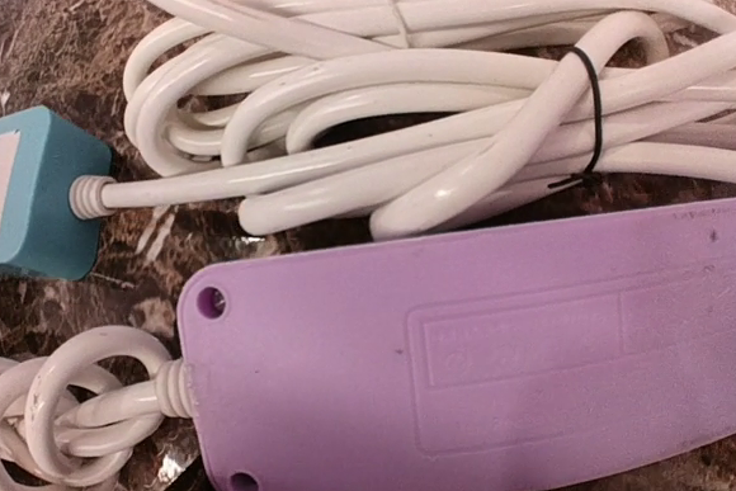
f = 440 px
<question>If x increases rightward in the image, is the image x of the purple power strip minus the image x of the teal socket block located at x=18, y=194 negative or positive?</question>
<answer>Positive</answer>
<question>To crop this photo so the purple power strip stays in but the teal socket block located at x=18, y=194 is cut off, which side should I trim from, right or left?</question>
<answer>Left</answer>
